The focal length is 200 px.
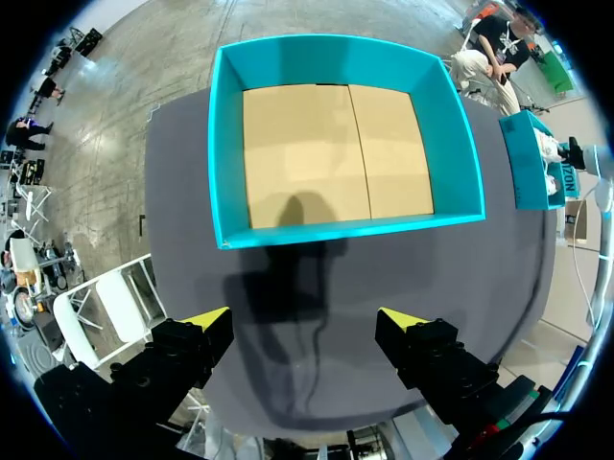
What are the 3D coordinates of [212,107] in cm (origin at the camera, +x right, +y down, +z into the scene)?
(-11.2, -15.3, 19.1)

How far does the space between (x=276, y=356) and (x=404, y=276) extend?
0.310 m

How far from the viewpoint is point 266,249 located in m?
0.348

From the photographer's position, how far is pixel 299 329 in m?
0.363

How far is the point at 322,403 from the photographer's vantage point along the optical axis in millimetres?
387

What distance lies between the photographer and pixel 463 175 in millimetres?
249

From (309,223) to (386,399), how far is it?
533 millimetres

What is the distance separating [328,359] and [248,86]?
579mm

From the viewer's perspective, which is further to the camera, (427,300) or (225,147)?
(427,300)

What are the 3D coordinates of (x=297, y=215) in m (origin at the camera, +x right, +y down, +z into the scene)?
(-0.013, -0.033, 0.341)

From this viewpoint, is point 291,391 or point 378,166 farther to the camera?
point 291,391

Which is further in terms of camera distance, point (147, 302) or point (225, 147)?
point (147, 302)

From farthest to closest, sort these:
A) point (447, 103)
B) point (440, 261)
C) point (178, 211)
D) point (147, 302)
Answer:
point (147, 302) > point (440, 261) > point (178, 211) > point (447, 103)

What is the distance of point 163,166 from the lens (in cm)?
32.7

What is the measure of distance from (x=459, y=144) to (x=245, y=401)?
729 mm

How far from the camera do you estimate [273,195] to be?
0.336 metres

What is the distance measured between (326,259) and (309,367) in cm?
24.8

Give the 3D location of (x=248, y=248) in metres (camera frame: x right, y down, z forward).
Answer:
(-0.099, 0.025, 0.347)

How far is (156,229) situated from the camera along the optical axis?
0.337m

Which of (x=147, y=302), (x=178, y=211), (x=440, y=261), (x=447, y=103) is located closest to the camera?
(x=447, y=103)

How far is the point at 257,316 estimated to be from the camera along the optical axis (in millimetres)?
358

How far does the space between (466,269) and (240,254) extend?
1.674ft

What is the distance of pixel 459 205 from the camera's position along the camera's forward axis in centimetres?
27.4
